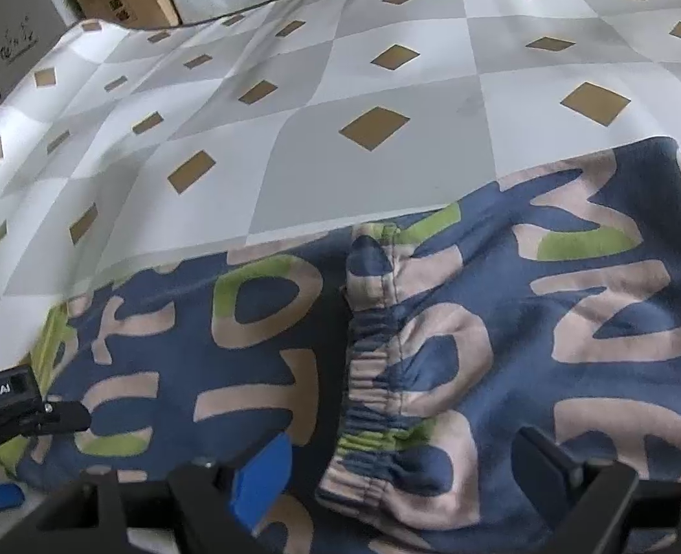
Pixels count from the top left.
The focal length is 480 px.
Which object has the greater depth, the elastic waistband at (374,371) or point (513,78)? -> point (513,78)
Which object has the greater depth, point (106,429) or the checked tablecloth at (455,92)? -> the checked tablecloth at (455,92)
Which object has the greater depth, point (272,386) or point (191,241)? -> point (191,241)
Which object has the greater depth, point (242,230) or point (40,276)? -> point (40,276)
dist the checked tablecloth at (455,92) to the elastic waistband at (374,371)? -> ~25.9 cm
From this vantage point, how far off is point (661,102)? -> ~29.3 cm
